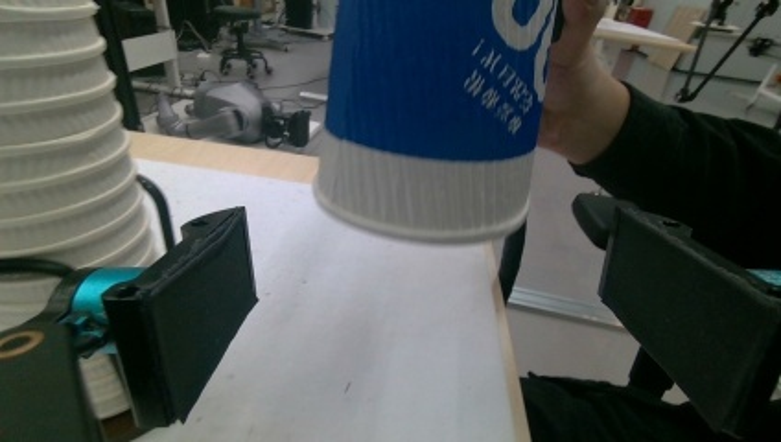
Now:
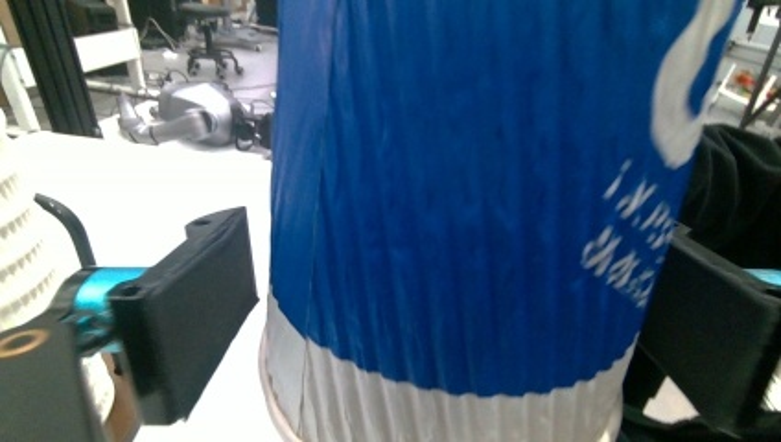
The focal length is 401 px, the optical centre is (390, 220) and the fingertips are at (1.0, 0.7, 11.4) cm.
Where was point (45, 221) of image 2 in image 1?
[140, 194]
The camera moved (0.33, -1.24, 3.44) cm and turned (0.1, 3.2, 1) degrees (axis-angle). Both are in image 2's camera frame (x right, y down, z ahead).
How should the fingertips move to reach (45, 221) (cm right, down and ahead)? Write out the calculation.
Same point in image 1: (140, 194)
Lens distortion: small
With the camera's turn undone = (140, 194) rotated by (-0.1, -3.2, -1) degrees = (107, 198)
Disparity in x = 107 - 45 = 62 px
Pixels from centre = 107 - 390 = -283 px
Depth = (focal length * move right - pixels from centre * move ahead) / disparity = (401 * 0.33 - (-283) * 3.44) / 62 = (132.33 - (-973.52)) / 62 = 1105.85 / 62 = 17.8 cm
Right of the camera ≈ -15.5 cm
Down from the camera ≈ 0.1 cm
From the fingertips = (right, down, depth) - fingertips = (-15.5, 0.1, 17.8) - (1.0, 0.7, 11.4) = (-16.5, -0.6, 6.4) cm
Would the fingertips close on that exact spot? no
